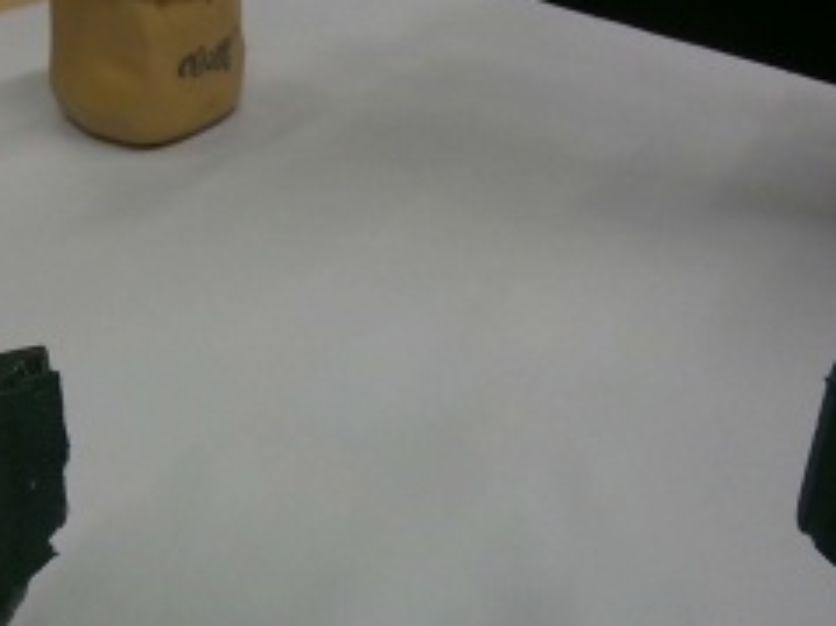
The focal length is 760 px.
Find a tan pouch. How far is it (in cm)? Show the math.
Position in the image: (145, 12)
Edge pixels: (54, 40), (243, 40)
Span in pixels = 243 - 54 = 189 px
Physical span ≈ 7.5 cm
Depth = focal length · physical span / span in pixels = 760 · 7.5 / 189 = 30.2 cm
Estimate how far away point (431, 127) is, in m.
0.36
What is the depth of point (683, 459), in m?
0.22
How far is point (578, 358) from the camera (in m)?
0.24
